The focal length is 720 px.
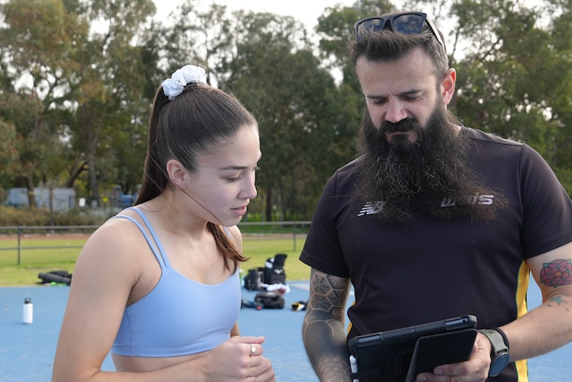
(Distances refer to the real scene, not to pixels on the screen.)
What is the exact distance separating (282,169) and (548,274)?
135 feet

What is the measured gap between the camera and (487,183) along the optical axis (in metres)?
2.48

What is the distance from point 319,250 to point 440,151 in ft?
1.95

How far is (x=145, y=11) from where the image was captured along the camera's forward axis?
143ft

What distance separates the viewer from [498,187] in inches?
96.7

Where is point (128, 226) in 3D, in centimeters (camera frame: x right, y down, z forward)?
(-48, 11, 219)

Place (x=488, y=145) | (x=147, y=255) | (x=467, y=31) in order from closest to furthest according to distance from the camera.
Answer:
(x=147, y=255) < (x=488, y=145) < (x=467, y=31)

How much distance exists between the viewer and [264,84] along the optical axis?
43171mm

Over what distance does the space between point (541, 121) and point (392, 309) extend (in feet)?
129

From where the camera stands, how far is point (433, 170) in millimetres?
2545

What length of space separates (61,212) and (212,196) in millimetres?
36372

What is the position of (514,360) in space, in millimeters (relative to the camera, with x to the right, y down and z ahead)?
(720, 533, 2293)

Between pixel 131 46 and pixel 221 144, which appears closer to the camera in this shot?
pixel 221 144

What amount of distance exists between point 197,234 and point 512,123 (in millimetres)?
39119

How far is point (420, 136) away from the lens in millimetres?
2605

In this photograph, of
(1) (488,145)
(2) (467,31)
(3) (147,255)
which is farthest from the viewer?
(2) (467,31)

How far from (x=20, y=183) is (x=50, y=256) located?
27486 mm

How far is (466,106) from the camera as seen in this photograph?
39885mm

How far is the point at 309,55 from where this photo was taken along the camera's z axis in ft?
141

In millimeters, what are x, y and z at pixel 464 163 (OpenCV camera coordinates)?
(632, -99, 2568)

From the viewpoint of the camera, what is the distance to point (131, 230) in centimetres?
218

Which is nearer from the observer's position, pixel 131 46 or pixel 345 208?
pixel 345 208

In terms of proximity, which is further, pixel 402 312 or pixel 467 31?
pixel 467 31
